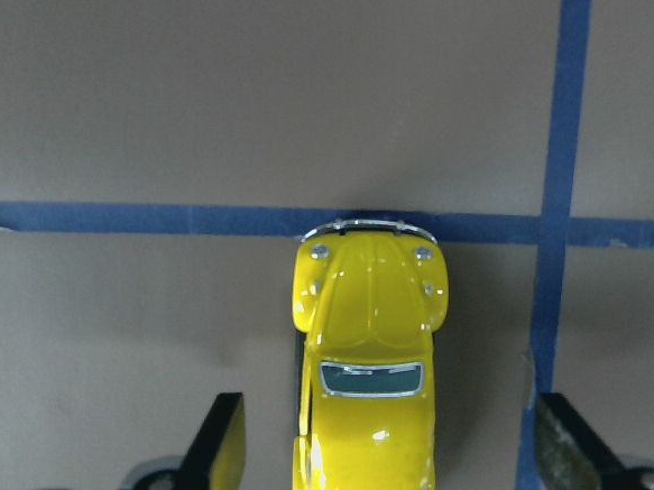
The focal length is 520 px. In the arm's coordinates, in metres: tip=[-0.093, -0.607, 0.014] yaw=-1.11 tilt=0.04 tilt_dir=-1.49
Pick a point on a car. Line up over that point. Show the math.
Car: at (367, 357)
Spot straight below the gripper: (386, 409)
Error right in the picture ≈ -0.007 m
Error up in the picture ≈ 0.020 m
Picture right, in the arm's axes = (cos(yaw), sin(yaw)) = (cos(-1.11), sin(-1.11)) = (0.445, -0.896)
Picture up, in the arm's axes = (-sin(yaw), cos(yaw)) = (0.896, 0.445)
Move = error right × picture right + error up × picture up = -0.007 × (0.445, -0.896) + 0.020 × (0.896, 0.445) = (0.015, 0.015) m
Target = tip + move = (-0.093, -0.607) + (0.015, 0.015) = (-0.078, -0.592) m
Length of the move = √(0.015² + 0.015²) = 0.021 m
Lined up to begin with (within 0.02 m)? 0.021 ≥ 0.02, so no
